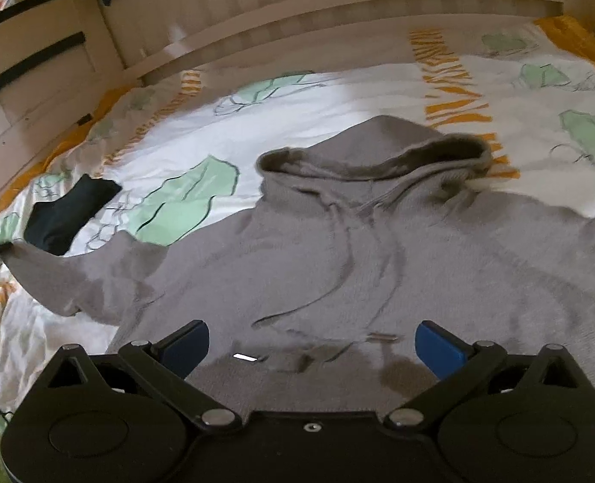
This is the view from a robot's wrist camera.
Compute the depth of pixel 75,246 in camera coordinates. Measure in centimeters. 49.1 cm
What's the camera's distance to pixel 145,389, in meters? 0.068 m
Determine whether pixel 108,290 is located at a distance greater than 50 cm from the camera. nope
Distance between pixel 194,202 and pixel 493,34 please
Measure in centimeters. 88.4 cm
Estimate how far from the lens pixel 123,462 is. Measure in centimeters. 3.9 cm
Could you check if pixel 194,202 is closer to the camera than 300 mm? nope
